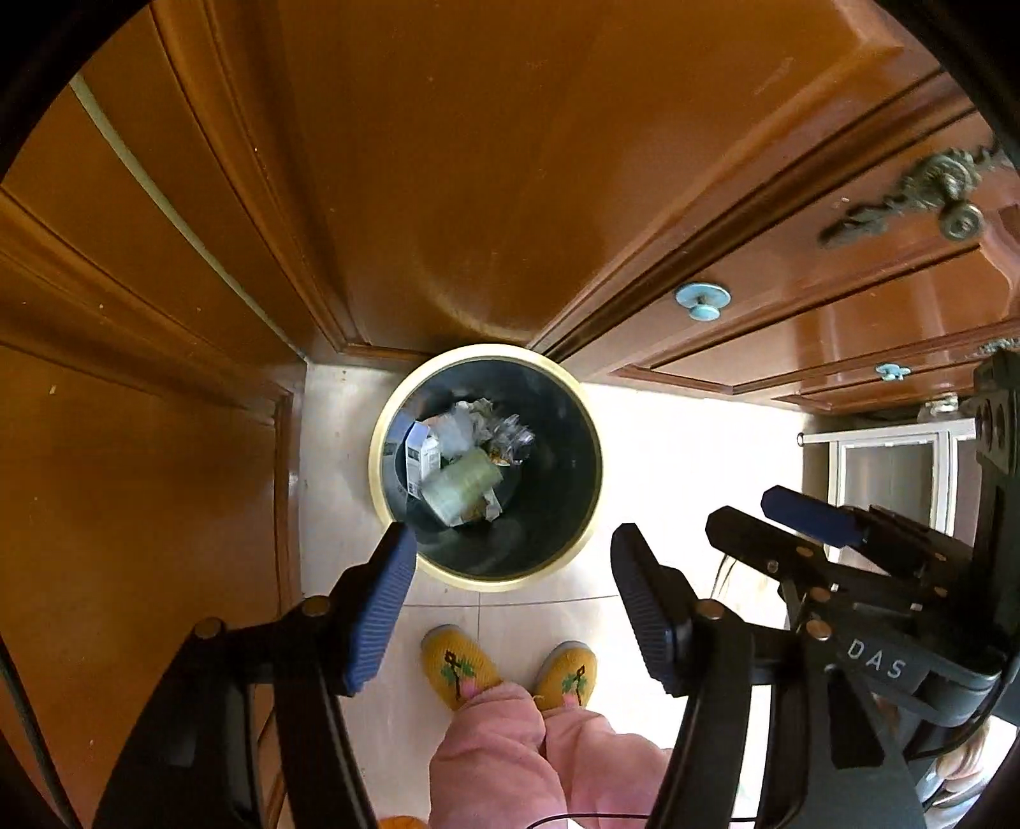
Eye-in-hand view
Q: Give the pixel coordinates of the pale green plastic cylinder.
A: (461, 488)
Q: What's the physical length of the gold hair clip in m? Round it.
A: gold hair clip not found
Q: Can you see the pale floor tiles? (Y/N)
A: Y
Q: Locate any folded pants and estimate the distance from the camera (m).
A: no folded pants in this image
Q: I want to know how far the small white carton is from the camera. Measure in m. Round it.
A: 0.52 m
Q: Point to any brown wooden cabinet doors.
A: (445, 159)
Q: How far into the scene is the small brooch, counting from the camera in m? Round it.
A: not in frame
